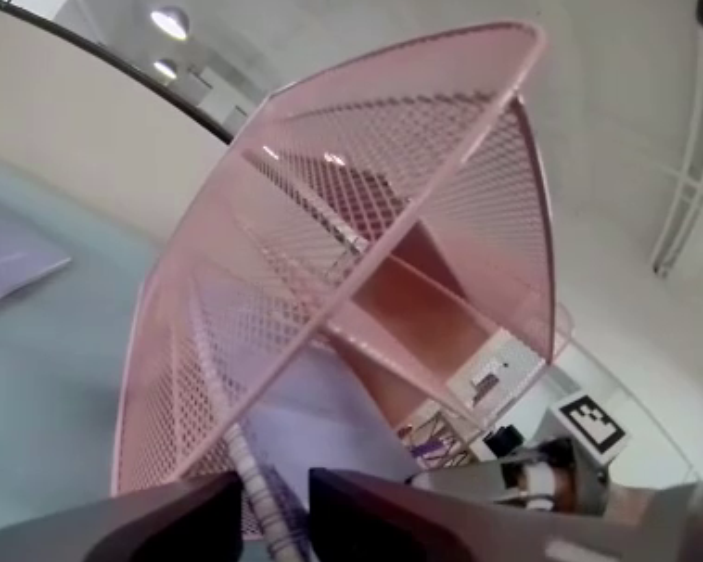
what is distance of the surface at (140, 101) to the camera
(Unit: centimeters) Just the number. 37.0
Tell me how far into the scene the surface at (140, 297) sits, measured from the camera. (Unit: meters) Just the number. 0.256
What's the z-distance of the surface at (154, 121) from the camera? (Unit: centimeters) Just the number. 40.1
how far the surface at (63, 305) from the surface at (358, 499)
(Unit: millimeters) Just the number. 277
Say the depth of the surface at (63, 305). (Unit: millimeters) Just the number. 162
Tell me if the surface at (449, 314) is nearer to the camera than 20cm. Nope.
